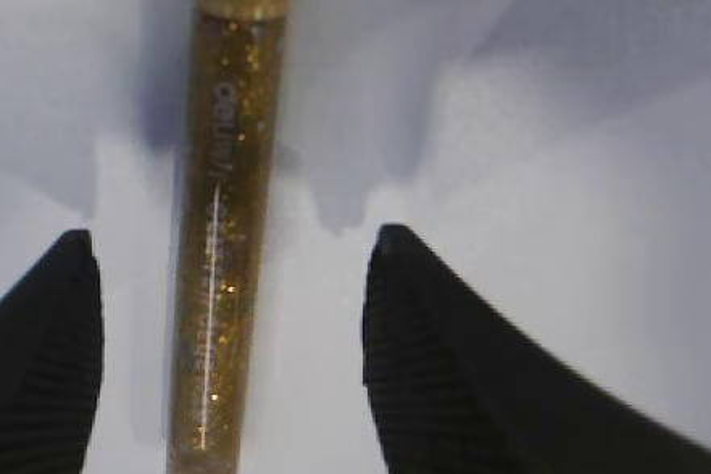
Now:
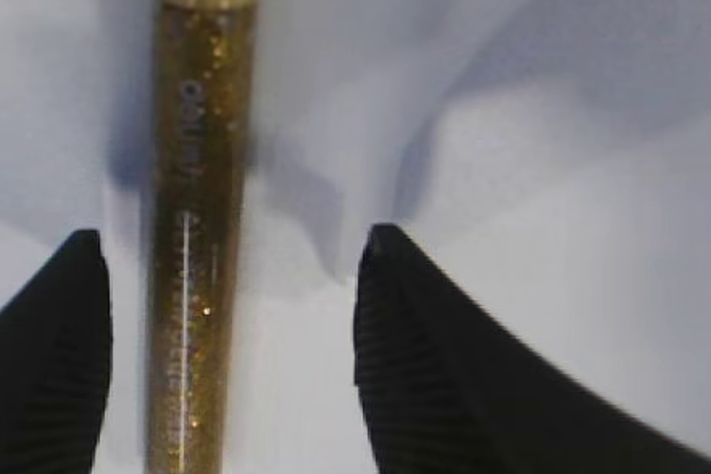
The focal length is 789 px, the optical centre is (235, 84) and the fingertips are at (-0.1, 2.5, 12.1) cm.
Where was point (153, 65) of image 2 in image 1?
[191, 66]
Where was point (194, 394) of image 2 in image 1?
[217, 374]
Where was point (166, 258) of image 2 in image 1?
[196, 245]
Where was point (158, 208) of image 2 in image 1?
[191, 197]
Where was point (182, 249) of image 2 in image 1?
[212, 237]
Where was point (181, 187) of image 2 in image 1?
[213, 180]
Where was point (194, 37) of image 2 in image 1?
[230, 45]
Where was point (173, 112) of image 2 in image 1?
[208, 110]
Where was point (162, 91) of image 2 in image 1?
[198, 91]
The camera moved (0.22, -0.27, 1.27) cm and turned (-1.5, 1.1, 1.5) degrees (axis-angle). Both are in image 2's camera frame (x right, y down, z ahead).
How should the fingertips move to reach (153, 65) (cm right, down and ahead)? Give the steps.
In image 1: (191, 66)
Lens distortion: small
With the camera's turn undone = (191, 66) rotated by (1.5, -1.1, -1.5) degrees = (175, 47)
Parallax in x = 175 - 153 = 22 px
Pixels from centre = 175 - 235 = -60 px
Depth = (focal length * move right - pixels from centre * move ahead) / parallax = (789 * 0.22 - (-60) * 1.27) / 22 = (173.58 - (-76.2)) / 22 = 249.78 / 22 = 11.4 cm
Right of the camera = (x - centre x) * depth / focal length = (153 - 235) * 11.4 / 789 = -1.2 cm
Down from the camera = (y - centre y) * depth / focal length = (65 - 84) * 11.4 / 789 = -0.3 cm
Offset = (right, down, depth) - fingertips = (-1.2, -0.3, 11.4) - (-0.1, 2.5, 12.1) = (-1.1, -2.8, -0.7) cm
Would closing now pinch that exact spot? no
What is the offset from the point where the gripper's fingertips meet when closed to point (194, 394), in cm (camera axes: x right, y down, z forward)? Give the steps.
In image 1: (217, 374)
Lens distortion: small
With the camera's turn undone = (217, 374) rotated by (1.5, -1.1, -1.5) degrees = (209, 351)
Parallax in y = 351 - 394 = -43 px
Pixels from centre = 351 - 84 = 267 px
Depth = (focal length * move down - pixels from centre * move ahead) / parallax = (789 * (-0.27) - 267 * 1.27) / (-43) = (-213.03 - 339.09) / (-43) = -552.12 / (-43) = 12.8 cm
Right of the camera = (x - centre x) * depth / focal length = (194 - 235) * 12.8 / 789 = -0.7 cm
Down from the camera = (y - centre y) * depth / focal length = (394 - 84) * 12.8 / 789 = 5.0 cm
Offset = (right, down, depth) - fingertips = (-0.7, 5.0, 12.8) - (-0.1, 2.5, 12.1) = (-0.6, 2.5, 0.7) cm
Would closing now pinch that exact spot? no
